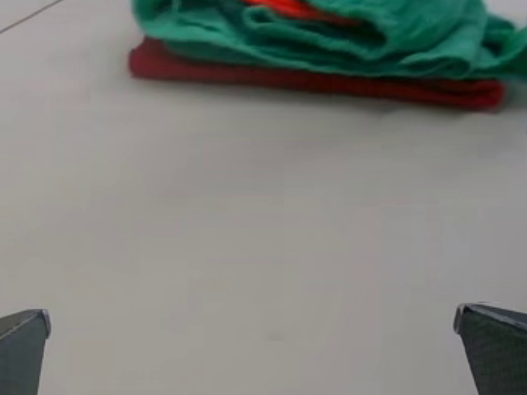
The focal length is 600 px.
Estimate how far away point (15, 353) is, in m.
0.084
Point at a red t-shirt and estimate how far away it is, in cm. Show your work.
Location: (308, 76)
Edges: (129, 56), (499, 101)
Size in the image = sqrt((499 - 129)**2 + (101 - 56)**2) = 373 px
Actual size ~ 23.0 cm
Depth = focal length * actual size / size in the image = 600 * 23.0 / 373 = 37.0 cm
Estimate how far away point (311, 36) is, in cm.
34.7
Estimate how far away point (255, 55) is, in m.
0.352
